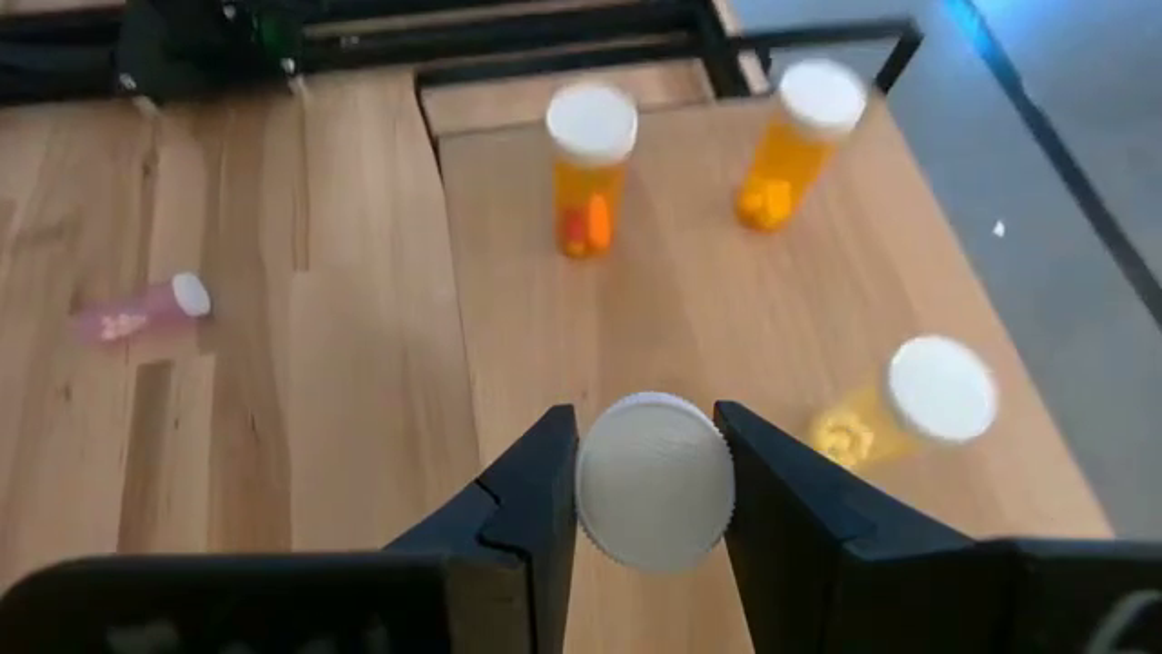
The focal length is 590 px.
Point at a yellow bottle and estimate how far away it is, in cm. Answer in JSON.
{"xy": [821, 93], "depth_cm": 17.8}
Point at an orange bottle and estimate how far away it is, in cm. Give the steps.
Location: (590, 117)
Opposite edges: (554, 169), (625, 169)
Apparent span = 625 - 554 = 71 px
Actual span ~ 2.2 cm
Distance = focal length * actual span / apparent span = 590 * 2.2 / 71 = 18.3 cm
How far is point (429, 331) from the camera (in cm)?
36.4
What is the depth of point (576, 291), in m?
0.21
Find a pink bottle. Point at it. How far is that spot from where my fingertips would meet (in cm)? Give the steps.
Where the fingertips would meet: at (649, 427), depth ~ 10.9 cm
Pink bottle: at (171, 306), depth ~ 36.0 cm
Forward = object depth - fingertip depth = 36.0 - 10.9 = 25.1 cm
Right of the fingertips ~ -27.1 cm
Down from the fingertips ~ -3.2 cm
Straight-line distance = sqrt(forward**2 + right**2 + down**2) = sqrt(25.1**2 + (-27.1)**2 + (-3.2)**2) = 37.1 cm
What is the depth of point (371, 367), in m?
0.35
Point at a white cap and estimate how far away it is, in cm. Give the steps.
Location: (656, 469)
Opposite edges: (654, 393), (654, 571)
Apparent span = 571 - 393 = 178 px
Actual span ~ 2.7 cm
Distance = focal length * actual span / apparent span = 590 * 2.7 / 178 = 8.9 cm
